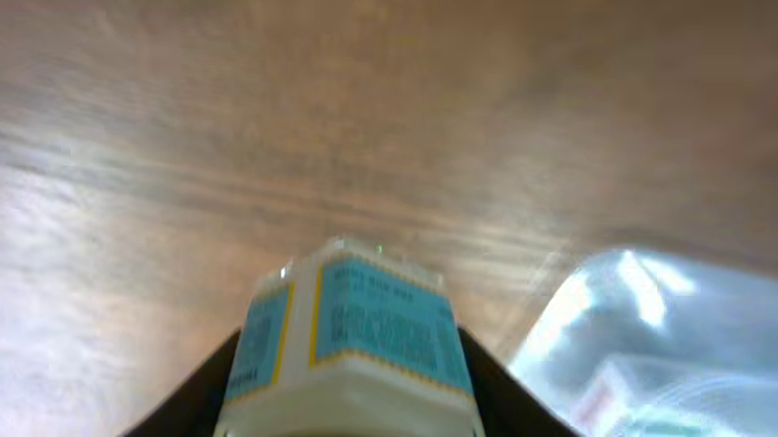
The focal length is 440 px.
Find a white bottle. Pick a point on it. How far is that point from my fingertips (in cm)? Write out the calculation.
Where the fingertips would meet: at (350, 349), depth: about 9.5 cm
White bottle: at (350, 369), depth: about 6.5 cm
Ahead = object depth - fingertip depth = 6.5 - 9.5 = -3.0 cm
Right of the fingertips: about 0.0 cm
Down from the fingertips: about -0.8 cm
Distance = sqrt(ahead^2 + right^2 + down^2) = sqrt((-3.0)^2 + 0.0^2 + (-0.8)^2) = 3.1 cm
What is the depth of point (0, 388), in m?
0.235
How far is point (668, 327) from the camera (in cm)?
20.4
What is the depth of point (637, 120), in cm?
15.4
